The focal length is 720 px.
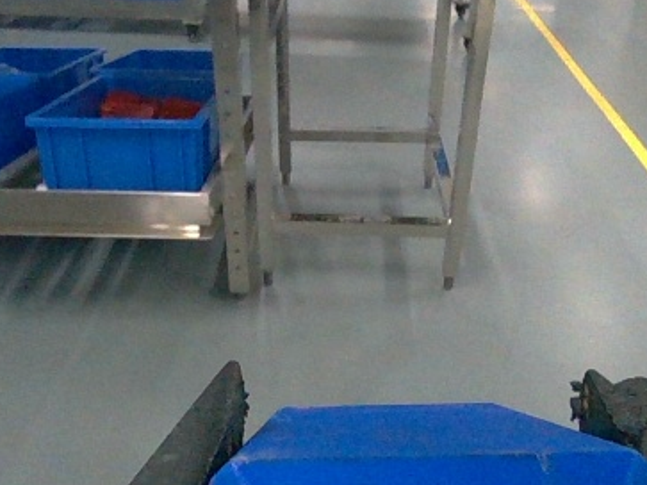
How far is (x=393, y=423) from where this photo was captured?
8.0 cm

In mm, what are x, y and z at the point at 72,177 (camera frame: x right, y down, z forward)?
(-529, -138, 1552)

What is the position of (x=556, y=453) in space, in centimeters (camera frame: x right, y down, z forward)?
(2.3, 2.0, 6.9)

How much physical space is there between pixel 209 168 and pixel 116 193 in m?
0.216

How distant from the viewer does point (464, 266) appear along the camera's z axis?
199.2 centimetres

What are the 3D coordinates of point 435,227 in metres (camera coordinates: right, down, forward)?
(0.280, -0.037, 1.794)

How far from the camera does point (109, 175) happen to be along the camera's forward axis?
154.6 centimetres

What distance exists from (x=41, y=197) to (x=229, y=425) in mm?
1566

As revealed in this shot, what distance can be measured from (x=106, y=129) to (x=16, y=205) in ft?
0.853

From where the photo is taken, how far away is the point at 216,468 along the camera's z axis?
0.081 m

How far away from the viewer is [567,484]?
2.59 inches

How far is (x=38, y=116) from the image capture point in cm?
152.6

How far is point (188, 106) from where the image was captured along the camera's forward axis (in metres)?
1.852

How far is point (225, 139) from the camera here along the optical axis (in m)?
1.601

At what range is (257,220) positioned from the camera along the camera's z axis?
1.815 m
